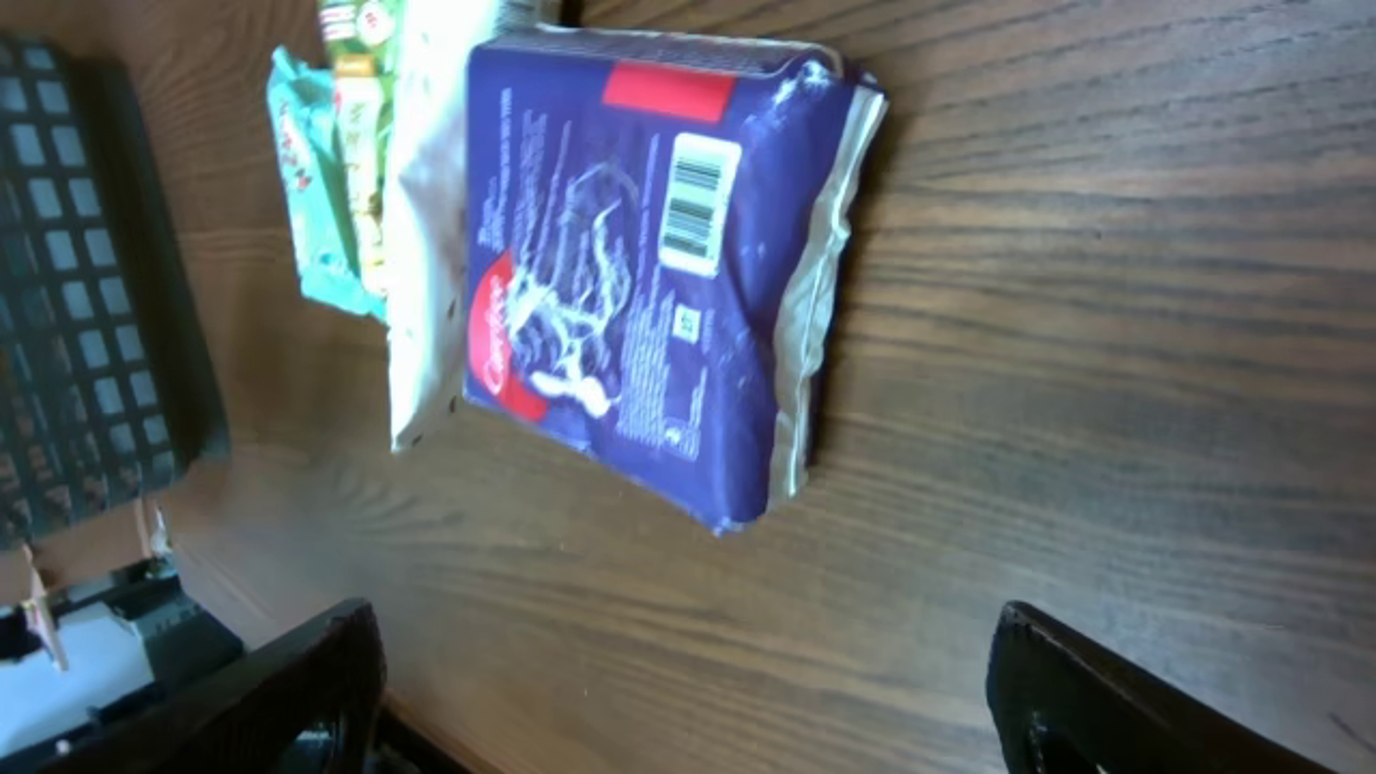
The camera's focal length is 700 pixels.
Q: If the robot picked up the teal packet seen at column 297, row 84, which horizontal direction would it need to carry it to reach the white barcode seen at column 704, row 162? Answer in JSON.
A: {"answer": "right"}
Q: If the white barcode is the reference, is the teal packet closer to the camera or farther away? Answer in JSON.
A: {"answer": "farther"}
